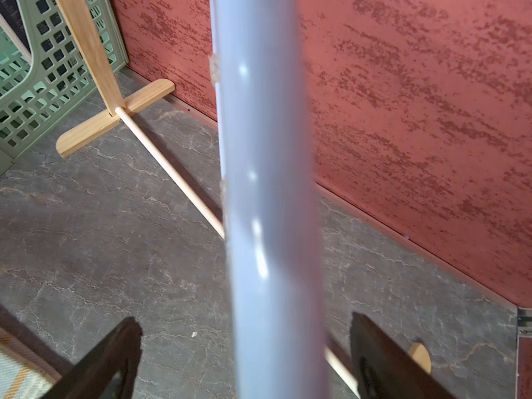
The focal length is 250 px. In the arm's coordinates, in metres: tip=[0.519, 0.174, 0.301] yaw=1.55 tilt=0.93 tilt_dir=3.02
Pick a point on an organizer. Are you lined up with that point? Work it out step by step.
Organizer: at (8, 97)
Spot straight below the gripper: (214, 324)
Offset right in the picture ≈ -0.297 m
Offset up in the picture ≈ 0.254 m
Picture right, in the arm's axes = (cos(yaw), sin(yaw)) = (cos(1.55), sin(1.55)) = (0.021, 1.000)
Picture up, in the arm's axes = (-sin(yaw), cos(yaw)) = (-1.000, 0.021)
Move = offset right × picture right + offset up × picture up = -0.297 × (0.021, 1.000) + 0.254 × (-1.000, 0.021) = (-0.260, -0.292) m
Target = tip + move = (0.519, 0.174) + (-0.260, -0.292) = (0.259, -0.118) m
Distance to move = √((-0.260)² + (-0.292)²) = 0.391 m
Lined up (within 0.02 m)? 0.391 ≥ 0.02, so no
